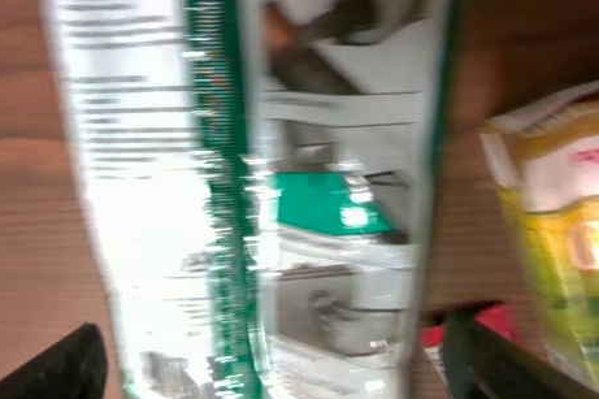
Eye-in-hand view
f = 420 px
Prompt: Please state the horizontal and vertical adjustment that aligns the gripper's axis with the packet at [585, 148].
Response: right: 8.3 centimetres, then up: 3.8 centimetres

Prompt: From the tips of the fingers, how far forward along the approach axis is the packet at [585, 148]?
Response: roughly 3.2 centimetres

